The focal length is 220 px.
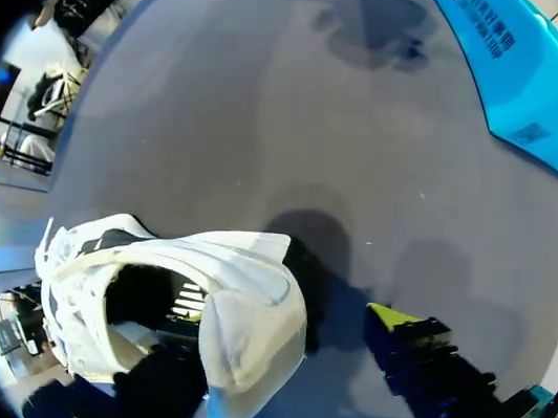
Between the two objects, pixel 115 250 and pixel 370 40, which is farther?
pixel 370 40

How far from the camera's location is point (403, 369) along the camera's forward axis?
52mm

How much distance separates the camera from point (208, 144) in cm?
17.9

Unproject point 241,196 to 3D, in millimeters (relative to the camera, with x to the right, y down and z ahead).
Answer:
(-29, -10, 170)

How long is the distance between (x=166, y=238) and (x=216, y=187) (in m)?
0.07

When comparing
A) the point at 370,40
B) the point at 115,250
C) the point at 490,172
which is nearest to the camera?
the point at 115,250

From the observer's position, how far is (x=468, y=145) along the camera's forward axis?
0.489ft

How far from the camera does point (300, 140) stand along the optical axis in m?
0.17

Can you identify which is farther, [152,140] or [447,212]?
[152,140]

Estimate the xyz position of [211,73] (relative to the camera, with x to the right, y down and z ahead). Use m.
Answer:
(-0.073, -0.139, 0.189)

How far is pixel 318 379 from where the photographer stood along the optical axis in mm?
146

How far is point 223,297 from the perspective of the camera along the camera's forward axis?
0.07m

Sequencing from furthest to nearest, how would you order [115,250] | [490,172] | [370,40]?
[370,40], [490,172], [115,250]

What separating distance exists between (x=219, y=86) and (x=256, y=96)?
0.04m

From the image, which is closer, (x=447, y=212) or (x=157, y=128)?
(x=447, y=212)

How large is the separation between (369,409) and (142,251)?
234mm

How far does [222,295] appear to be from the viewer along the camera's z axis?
0.07 m

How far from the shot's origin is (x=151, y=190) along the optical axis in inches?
7.20

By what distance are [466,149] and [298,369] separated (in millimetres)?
256

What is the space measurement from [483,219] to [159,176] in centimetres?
30.5

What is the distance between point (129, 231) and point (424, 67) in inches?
12.86

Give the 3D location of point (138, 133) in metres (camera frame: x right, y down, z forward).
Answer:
(-0.152, -0.083, 0.193)

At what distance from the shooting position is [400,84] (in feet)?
0.54
